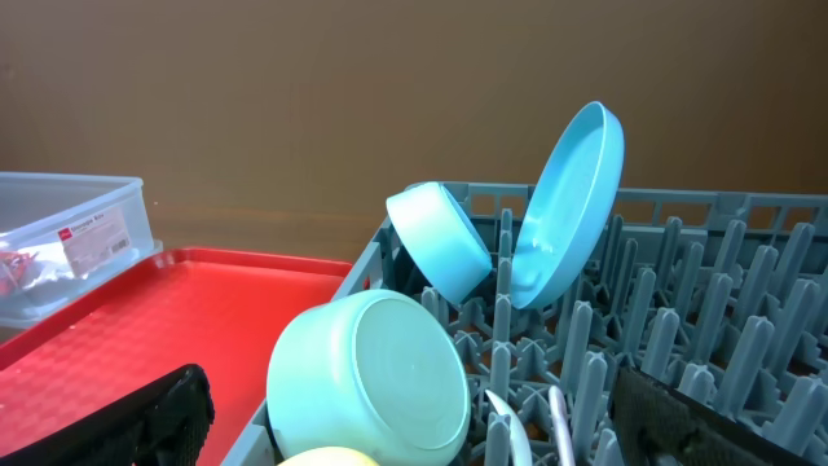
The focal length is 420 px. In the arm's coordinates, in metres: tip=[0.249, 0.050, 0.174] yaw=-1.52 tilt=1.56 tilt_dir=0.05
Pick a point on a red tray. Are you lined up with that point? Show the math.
Red tray: at (199, 308)
Spot straight below the gripper: below the image
Error right in the image ≈ -0.230 m
Error up in the image ≈ 0.296 m
Image right, in the arm's axes = (cos(yaw), sin(yaw)) = (cos(-1.52), sin(-1.52)) = (0.051, -0.999)
Image up, in the arm's axes = (-sin(yaw), cos(yaw)) = (0.999, 0.051)
Move = error right × image right + error up × image up = -0.230 × (0.051, -0.999) + 0.296 × (0.999, 0.051) = (0.284, 0.245) m
Target = tip + move = (0.249, 0.050) + (0.284, 0.245) = (0.533, 0.295) m
Distance to move = √(0.284² + 0.245²) = 0.375 m
Lined up (within 0.02 m)? 0.375 ≥ 0.02, so no
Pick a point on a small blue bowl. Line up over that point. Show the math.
Small blue bowl: at (547, 225)
Spot straight below the gripper: below the image
Error right in the image ≈ 0.136 m
Error up in the image ≈ 0.319 m
Image right, in the arm's axes = (cos(yaw), sin(yaw)) = (cos(-1.52), sin(-1.52)) = (0.051, -0.999)
Image up, in the arm's axes = (-sin(yaw), cos(yaw)) = (0.999, 0.051)
Move = error right × image right + error up × image up = 0.136 × (0.051, -0.999) + 0.319 × (0.999, 0.051) = (0.326, -0.120) m
Target = tip + move = (0.249, 0.050) + (0.326, -0.120) = (0.575, -0.070) m
Distance to move = √(0.326² + (-0.120)²) = 0.347 m
Lined up before moving (within 0.02 m)? 0.347 ≥ 0.02, so no
